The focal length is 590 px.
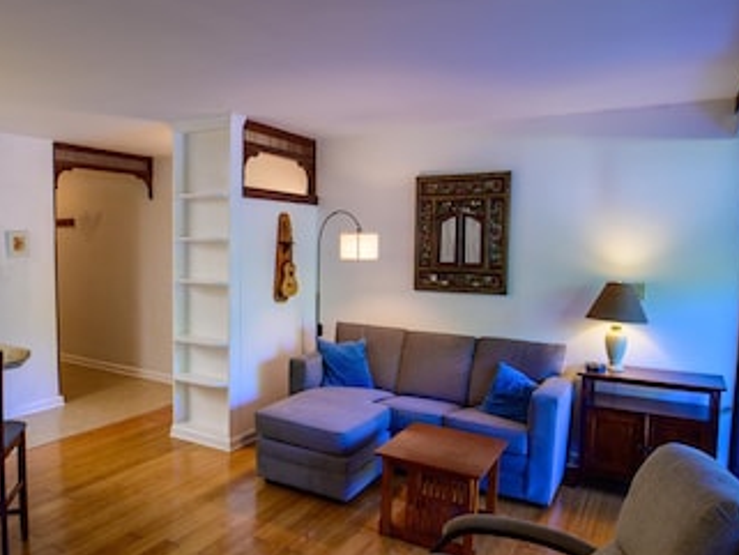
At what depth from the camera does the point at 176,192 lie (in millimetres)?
4631

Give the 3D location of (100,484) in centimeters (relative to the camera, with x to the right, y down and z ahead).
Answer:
(-183, 140, 364)

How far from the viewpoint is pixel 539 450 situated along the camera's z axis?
13.0 feet

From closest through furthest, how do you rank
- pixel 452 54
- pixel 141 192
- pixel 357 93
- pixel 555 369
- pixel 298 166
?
pixel 452 54, pixel 357 93, pixel 555 369, pixel 298 166, pixel 141 192

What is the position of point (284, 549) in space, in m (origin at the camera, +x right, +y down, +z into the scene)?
(-0.49, 1.47, 3.11)

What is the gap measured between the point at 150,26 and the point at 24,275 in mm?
3605

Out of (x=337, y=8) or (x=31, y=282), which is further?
(x=31, y=282)

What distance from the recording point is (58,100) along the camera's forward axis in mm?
3664

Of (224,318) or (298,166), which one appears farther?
(298,166)

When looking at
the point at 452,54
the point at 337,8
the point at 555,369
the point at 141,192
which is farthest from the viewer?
the point at 141,192

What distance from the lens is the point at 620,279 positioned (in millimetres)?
4681

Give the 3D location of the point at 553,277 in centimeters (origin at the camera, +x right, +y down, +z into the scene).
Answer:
(130, 1, 483)

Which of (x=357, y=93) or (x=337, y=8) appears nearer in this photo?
(x=337, y=8)

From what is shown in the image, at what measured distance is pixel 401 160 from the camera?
17.4 feet

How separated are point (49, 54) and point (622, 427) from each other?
13.6 feet

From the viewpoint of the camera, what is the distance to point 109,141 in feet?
17.7

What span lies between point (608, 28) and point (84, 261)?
6.33 m

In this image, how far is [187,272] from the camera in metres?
4.82

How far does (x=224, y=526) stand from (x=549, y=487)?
2052mm

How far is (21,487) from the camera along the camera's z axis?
2.69 m

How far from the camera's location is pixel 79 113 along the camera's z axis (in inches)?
162

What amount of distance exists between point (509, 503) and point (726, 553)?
253 centimetres

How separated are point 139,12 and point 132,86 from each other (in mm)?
1193
